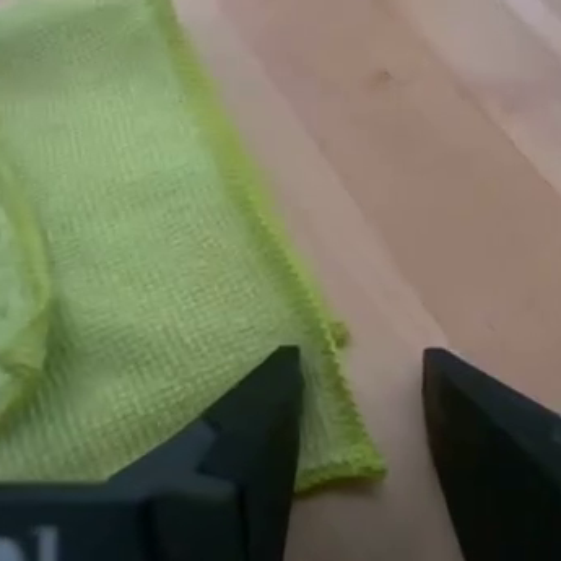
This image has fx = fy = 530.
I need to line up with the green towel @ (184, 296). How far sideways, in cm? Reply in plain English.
The side-to-side move that centers the gripper on the green towel @ (184, 296) is 4.0 cm left.

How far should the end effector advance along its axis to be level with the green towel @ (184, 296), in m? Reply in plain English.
To be level with the green towel @ (184, 296), the gripper must still advance 0.011 m.

